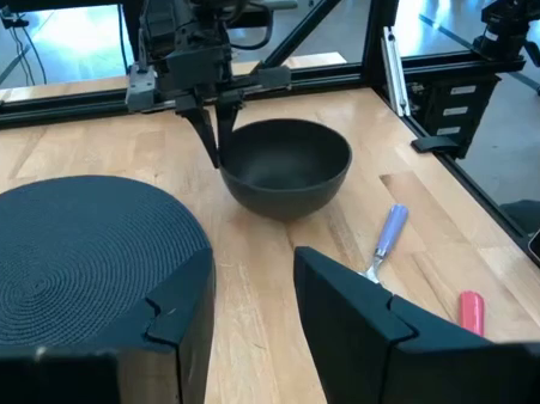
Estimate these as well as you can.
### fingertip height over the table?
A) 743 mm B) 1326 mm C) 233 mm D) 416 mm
C

